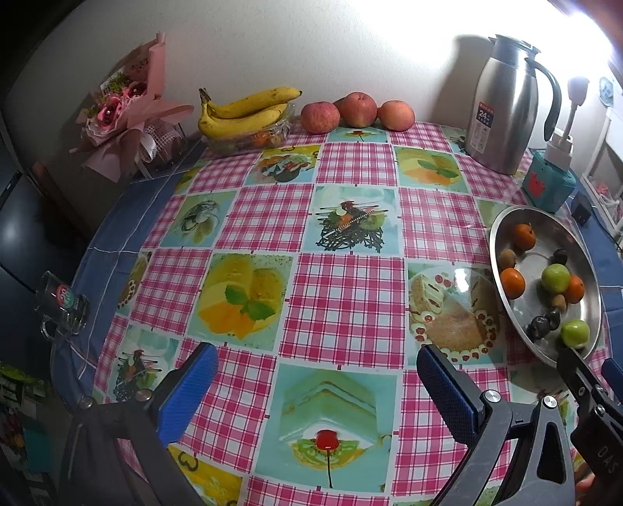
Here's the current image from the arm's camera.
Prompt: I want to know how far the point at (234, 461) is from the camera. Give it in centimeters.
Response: Roughly 17.2 centimeters.

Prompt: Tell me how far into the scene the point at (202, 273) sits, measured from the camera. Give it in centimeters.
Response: The camera is 29.7 centimeters from the point at (202, 273).

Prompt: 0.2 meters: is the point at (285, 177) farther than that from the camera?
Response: Yes.

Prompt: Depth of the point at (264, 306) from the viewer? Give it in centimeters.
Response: About 26.0 centimeters from the camera.

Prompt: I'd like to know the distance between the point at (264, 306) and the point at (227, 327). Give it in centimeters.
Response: Close to 5.0 centimeters.

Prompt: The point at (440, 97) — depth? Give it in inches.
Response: About 14.3 inches.

